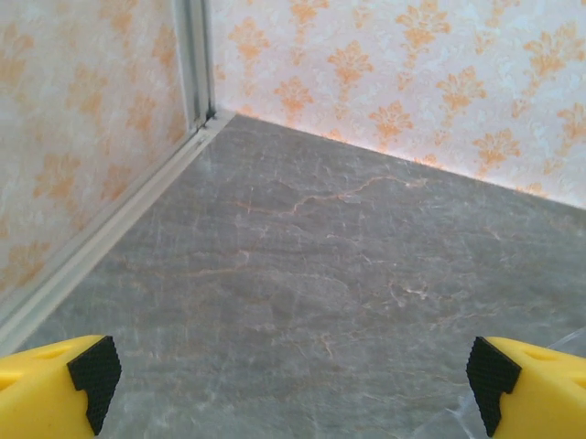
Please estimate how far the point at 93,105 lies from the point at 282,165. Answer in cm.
roughly 22.2 centimeters
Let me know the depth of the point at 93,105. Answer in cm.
roughly 37.5 centimeters
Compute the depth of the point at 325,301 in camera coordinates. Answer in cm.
roughly 33.0 centimeters
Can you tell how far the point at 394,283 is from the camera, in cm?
roughly 35.0 centimeters
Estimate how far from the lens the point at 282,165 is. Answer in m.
roughly 0.465 meters
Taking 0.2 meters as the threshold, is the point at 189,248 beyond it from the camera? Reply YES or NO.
YES
